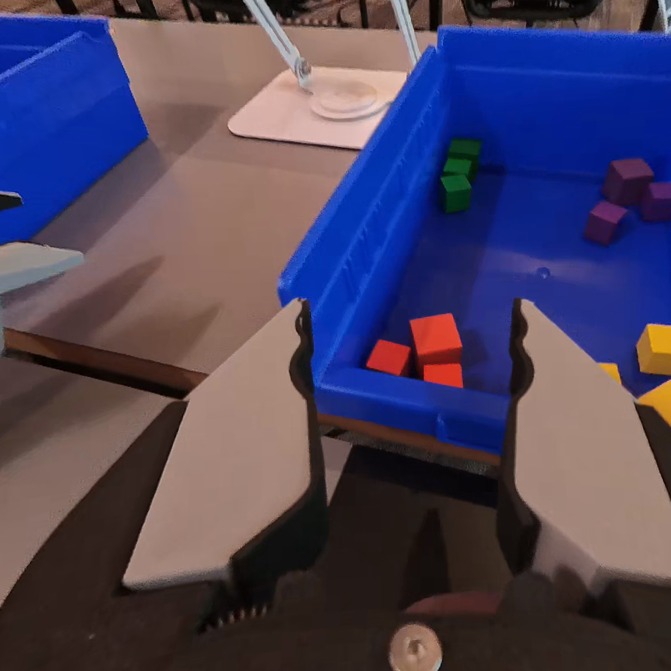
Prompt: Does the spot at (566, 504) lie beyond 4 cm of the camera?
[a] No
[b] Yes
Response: [b] Yes

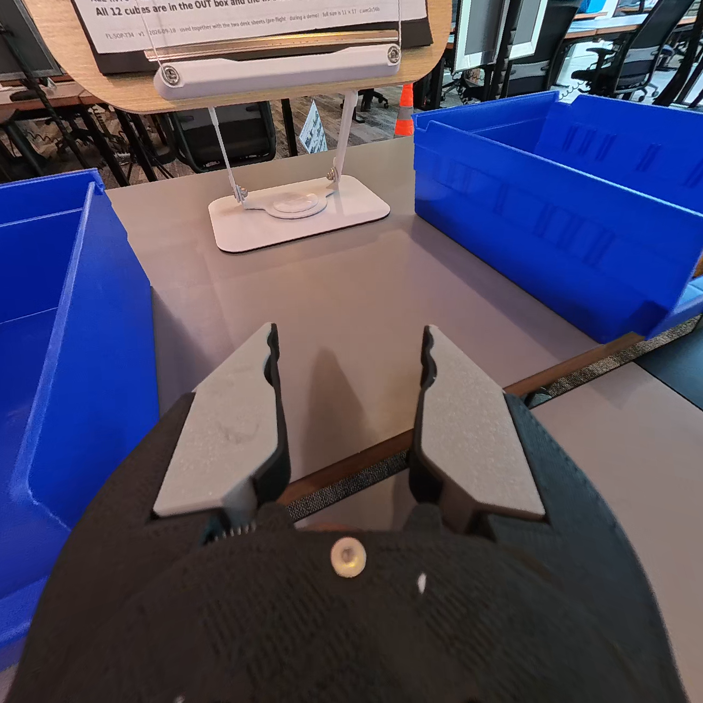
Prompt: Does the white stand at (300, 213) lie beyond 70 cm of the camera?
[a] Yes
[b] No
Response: [b] No

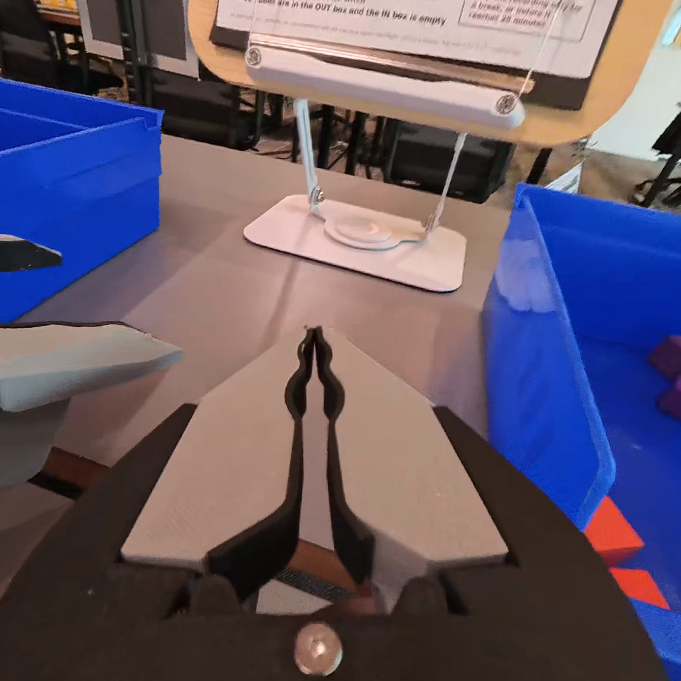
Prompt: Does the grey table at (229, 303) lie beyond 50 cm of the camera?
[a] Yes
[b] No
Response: [b] No

